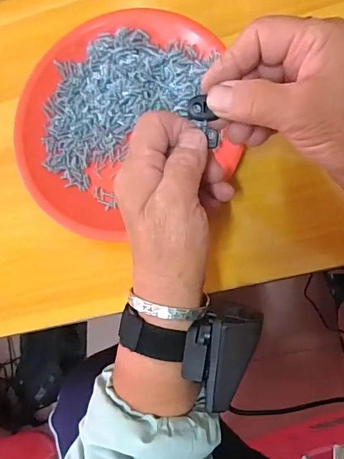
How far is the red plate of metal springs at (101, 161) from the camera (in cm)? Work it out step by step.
Endpoints: (174, 12), (61, 225)
True size ≈ 20.5 cm
Size in pixels = √((174 − 61)² + (225 − 12)²) = 241 px
Focal length ≈ 410 px
Distance from the camera = focal length × true size ÷ size in pixels = 410 × 20.5 ÷ 241 = 34.9 cm
